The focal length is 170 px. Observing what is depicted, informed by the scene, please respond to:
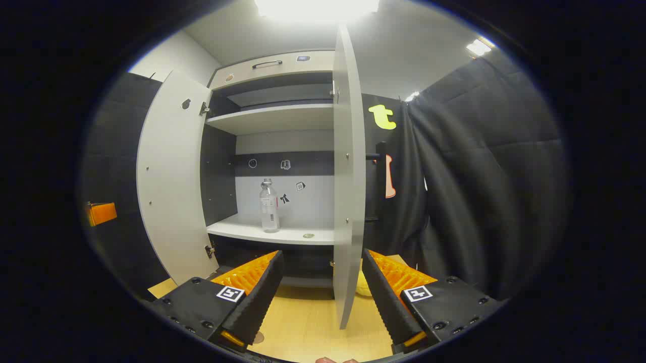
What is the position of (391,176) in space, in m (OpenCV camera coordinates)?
(0.414, -0.060, 0.927)

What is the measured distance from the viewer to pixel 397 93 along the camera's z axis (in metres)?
1.186

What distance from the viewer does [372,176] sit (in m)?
0.895

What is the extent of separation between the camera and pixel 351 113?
16.1 centimetres

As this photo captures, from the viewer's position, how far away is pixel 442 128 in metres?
0.712

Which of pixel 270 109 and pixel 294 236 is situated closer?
pixel 270 109

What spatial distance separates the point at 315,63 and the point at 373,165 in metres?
0.692

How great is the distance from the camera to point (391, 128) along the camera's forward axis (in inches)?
39.60

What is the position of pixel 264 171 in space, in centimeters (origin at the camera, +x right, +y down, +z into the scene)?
(-26.8, -7.2, 69.1)

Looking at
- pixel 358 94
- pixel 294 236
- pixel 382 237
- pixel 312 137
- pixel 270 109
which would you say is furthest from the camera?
pixel 382 237

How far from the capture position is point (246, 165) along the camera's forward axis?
0.685 metres

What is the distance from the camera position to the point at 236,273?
0.294 ft

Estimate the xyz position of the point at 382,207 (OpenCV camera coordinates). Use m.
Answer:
(0.341, 0.148, 0.890)

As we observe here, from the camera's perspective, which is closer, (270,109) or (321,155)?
(270,109)

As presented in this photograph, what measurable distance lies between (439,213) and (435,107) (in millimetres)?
751

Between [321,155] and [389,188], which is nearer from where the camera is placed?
[321,155]

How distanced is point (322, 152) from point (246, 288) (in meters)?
0.665

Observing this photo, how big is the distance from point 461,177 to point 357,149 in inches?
31.68

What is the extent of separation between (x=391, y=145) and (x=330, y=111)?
0.696 meters

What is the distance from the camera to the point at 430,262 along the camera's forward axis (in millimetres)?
714

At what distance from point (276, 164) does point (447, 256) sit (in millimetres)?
1055

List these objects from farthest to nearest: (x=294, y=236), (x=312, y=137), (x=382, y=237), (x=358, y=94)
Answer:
(x=382, y=237)
(x=312, y=137)
(x=294, y=236)
(x=358, y=94)

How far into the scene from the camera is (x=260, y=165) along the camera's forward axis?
688 mm
